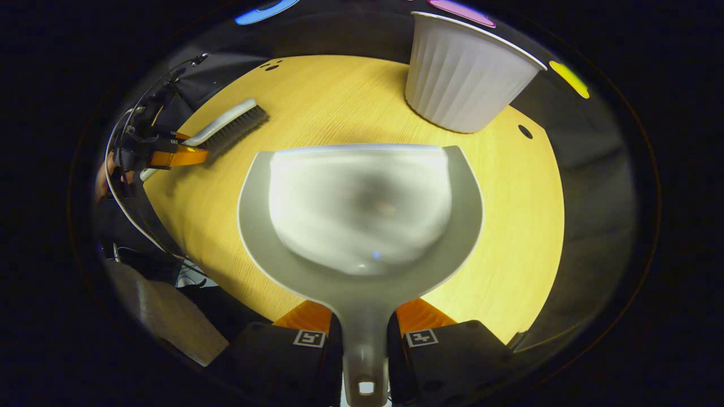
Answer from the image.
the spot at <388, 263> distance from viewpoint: 5.9 in
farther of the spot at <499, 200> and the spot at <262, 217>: the spot at <499, 200>
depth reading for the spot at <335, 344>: 2.6 in
